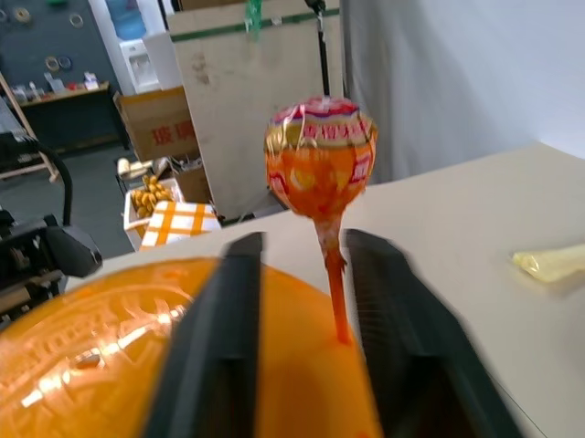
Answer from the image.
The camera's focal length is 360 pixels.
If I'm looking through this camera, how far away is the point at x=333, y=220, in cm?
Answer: 9.7 cm
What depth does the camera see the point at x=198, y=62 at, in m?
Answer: 1.125 m
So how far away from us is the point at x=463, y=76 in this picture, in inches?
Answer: 34.2 in
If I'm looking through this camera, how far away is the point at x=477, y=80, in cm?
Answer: 84.2 cm
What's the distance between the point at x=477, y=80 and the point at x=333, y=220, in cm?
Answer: 92.2 cm
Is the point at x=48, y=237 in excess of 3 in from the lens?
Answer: yes
